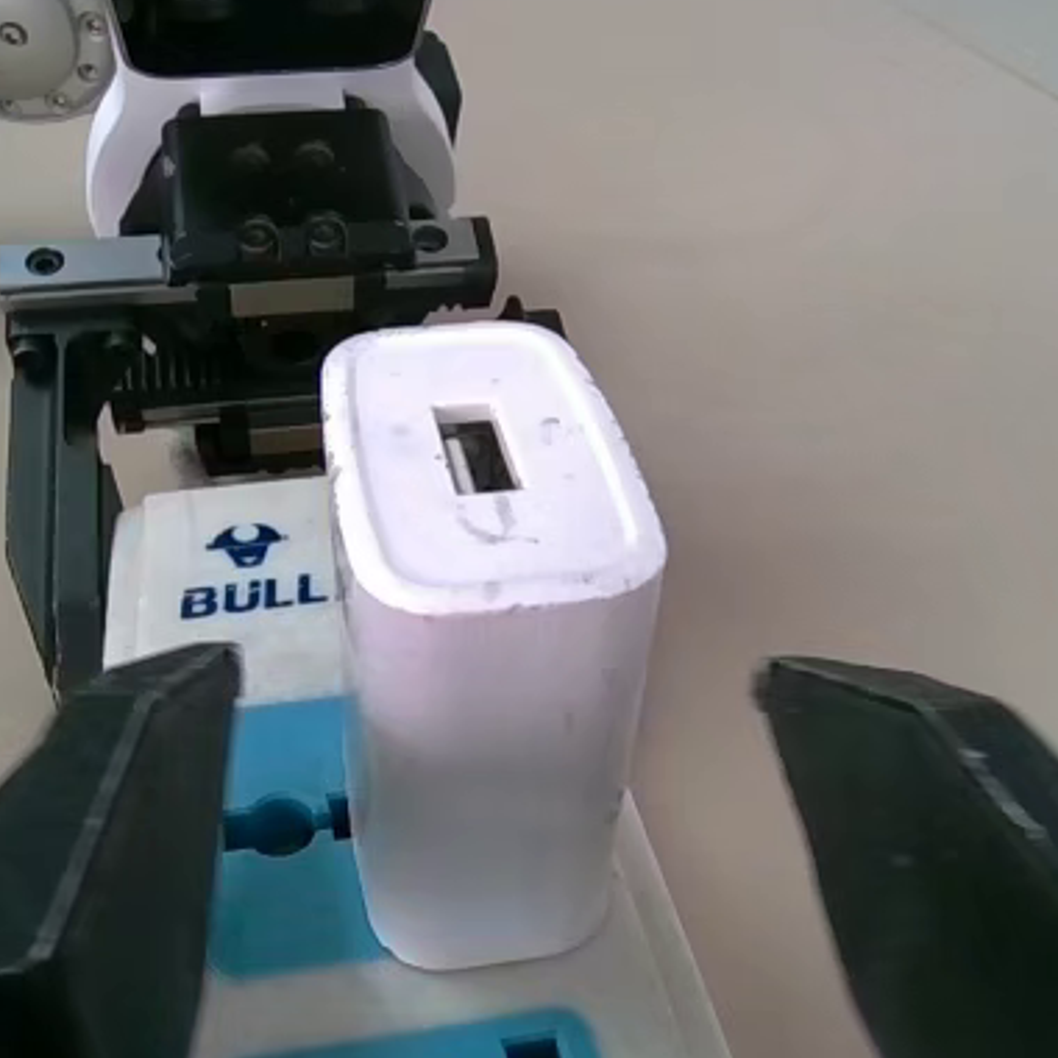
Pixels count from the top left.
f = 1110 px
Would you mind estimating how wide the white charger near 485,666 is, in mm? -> 27 mm, roughly.
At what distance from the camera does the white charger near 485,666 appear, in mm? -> I'd say 94 mm.
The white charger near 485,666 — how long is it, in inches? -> Looks like 2.7 in.
